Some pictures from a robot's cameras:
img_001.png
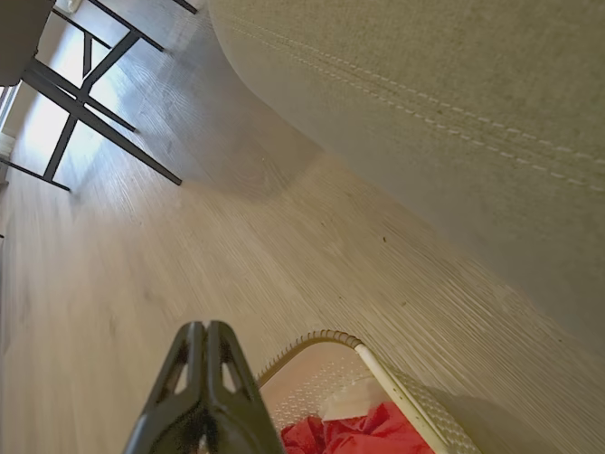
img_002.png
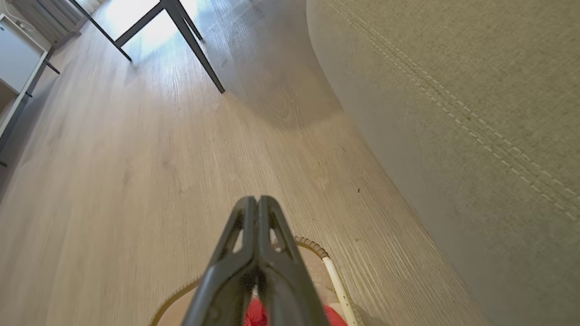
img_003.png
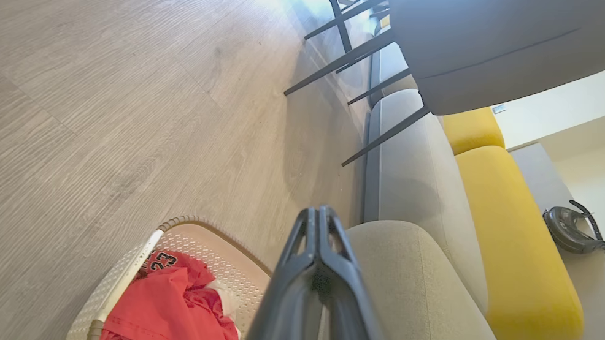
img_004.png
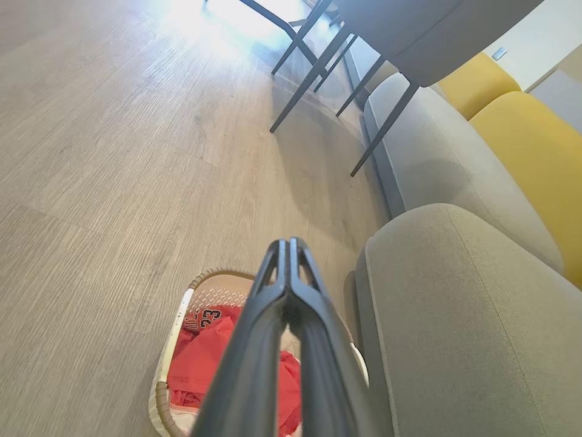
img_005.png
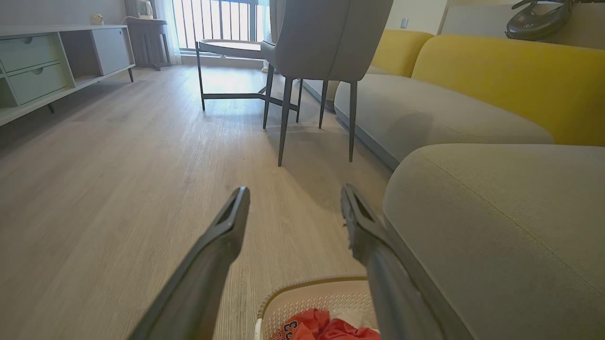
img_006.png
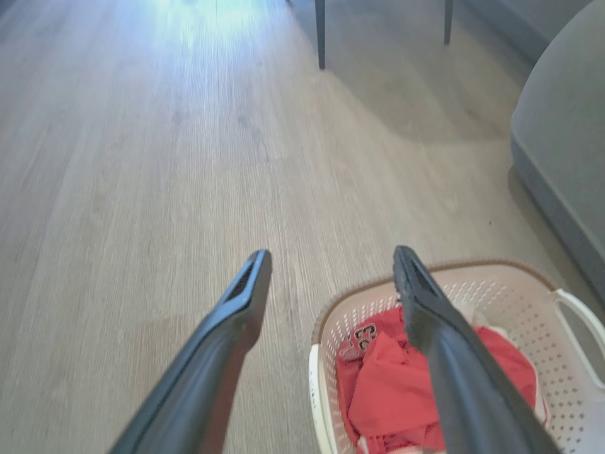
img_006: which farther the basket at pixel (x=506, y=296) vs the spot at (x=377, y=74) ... spot at (x=377, y=74)
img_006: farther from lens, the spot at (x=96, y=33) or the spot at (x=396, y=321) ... spot at (x=96, y=33)
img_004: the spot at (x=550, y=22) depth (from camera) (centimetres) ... 199.1
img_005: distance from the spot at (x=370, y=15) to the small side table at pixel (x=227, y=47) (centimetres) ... 91.0
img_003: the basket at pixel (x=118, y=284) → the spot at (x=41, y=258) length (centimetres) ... 17.3
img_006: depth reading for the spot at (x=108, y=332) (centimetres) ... 56.1
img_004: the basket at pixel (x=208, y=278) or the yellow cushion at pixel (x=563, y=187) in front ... basket
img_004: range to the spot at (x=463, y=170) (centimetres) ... 96.3
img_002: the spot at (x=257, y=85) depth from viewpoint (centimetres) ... 100.5
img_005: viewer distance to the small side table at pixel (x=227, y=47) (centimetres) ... 140.2
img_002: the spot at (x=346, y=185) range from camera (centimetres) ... 65.5
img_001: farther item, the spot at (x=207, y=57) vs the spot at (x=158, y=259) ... spot at (x=207, y=57)
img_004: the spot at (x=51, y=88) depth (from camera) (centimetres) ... 66.0
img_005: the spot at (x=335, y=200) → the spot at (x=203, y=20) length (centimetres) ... 384.3
